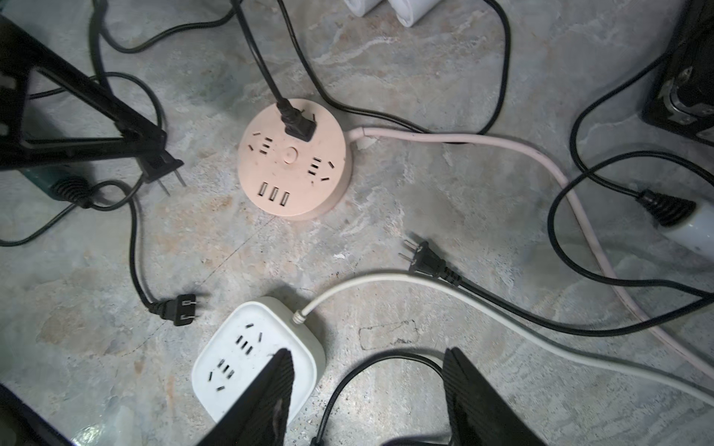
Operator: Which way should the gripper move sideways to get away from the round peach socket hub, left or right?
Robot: Right.
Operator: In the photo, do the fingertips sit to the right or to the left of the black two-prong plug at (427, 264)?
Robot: Left.
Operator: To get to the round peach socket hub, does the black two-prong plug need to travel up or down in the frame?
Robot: Up.
